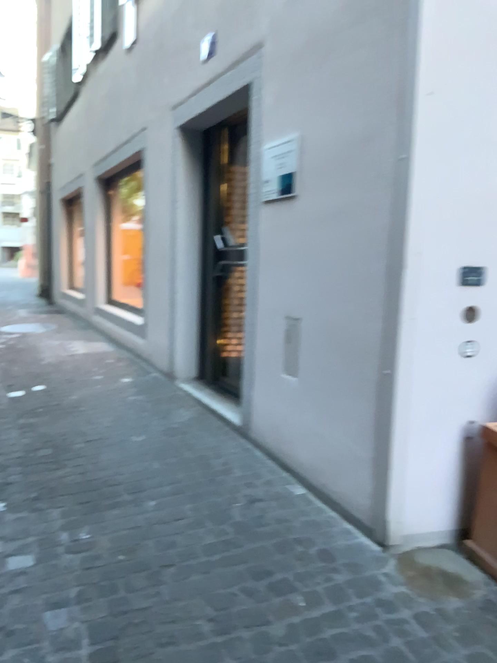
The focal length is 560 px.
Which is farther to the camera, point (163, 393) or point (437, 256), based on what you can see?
point (163, 393)

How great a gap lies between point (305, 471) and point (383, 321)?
3.12 feet

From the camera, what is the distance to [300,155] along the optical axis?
2795mm

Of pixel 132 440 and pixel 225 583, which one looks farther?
pixel 132 440

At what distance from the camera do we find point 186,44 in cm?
426

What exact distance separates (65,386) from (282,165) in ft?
8.76

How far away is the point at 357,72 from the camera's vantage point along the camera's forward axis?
92.6 inches

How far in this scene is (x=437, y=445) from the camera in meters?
2.24

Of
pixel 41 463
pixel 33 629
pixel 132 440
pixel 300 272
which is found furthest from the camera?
pixel 132 440

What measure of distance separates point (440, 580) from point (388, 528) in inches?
10.7

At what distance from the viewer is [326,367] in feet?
8.63

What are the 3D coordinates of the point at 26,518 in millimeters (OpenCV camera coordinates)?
(-971, 849, 2439)

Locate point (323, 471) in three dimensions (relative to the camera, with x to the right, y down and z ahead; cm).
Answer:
(36, 70, 265)

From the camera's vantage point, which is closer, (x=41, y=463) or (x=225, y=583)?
(x=225, y=583)

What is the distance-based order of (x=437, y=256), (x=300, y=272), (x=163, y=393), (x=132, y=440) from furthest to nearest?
(x=163, y=393), (x=132, y=440), (x=300, y=272), (x=437, y=256)

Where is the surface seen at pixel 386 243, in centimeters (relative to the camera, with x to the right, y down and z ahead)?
(55, -32, 223)

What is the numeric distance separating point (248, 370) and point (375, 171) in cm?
153

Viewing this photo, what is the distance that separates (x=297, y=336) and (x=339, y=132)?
100 centimetres

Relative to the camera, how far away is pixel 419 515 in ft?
7.41

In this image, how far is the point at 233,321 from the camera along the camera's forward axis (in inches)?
171

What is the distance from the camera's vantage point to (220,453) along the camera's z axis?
10.4 feet

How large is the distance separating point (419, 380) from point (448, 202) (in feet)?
2.29

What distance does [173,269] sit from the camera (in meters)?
4.64
